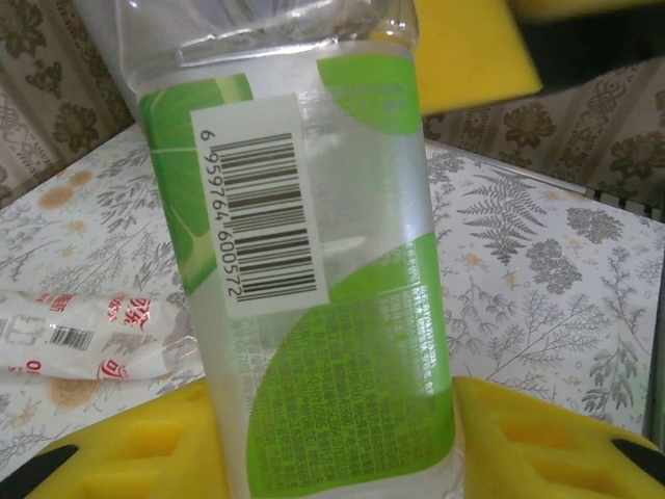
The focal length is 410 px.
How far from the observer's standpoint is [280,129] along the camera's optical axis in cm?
6.3

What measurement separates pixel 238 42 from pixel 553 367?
0.39m

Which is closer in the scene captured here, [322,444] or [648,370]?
[322,444]

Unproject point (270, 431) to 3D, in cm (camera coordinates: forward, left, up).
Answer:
(6.9, 1.1, -3.1)

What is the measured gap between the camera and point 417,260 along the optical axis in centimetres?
7.0

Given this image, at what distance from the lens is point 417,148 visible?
7.0cm

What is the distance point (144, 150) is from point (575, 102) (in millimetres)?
576

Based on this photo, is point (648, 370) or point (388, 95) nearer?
point (388, 95)

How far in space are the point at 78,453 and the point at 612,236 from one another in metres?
0.53

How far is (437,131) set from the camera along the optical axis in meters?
0.64

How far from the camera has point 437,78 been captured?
12.7 cm

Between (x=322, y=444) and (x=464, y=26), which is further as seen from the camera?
(x=464, y=26)

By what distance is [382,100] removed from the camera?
65 millimetres

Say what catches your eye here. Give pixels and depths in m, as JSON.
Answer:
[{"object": "red-print bottle", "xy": [84, 337], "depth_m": 0.356}, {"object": "table", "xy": [540, 261], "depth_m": 0.435}]

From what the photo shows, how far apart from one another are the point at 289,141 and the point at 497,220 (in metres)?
0.46

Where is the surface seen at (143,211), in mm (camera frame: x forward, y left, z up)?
(490, 234, 47)

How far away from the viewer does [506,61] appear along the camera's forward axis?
0.13m

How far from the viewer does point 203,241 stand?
66 millimetres
